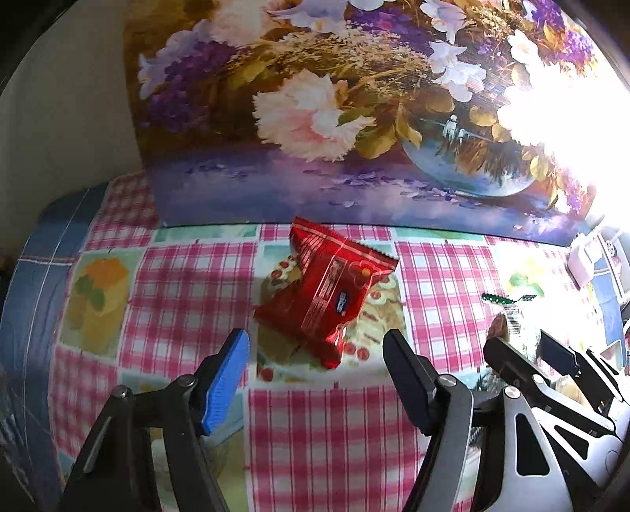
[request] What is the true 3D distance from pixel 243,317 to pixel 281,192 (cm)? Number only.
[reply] 11
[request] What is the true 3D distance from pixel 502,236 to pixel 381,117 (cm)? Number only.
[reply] 21
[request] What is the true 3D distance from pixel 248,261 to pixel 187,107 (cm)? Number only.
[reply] 14
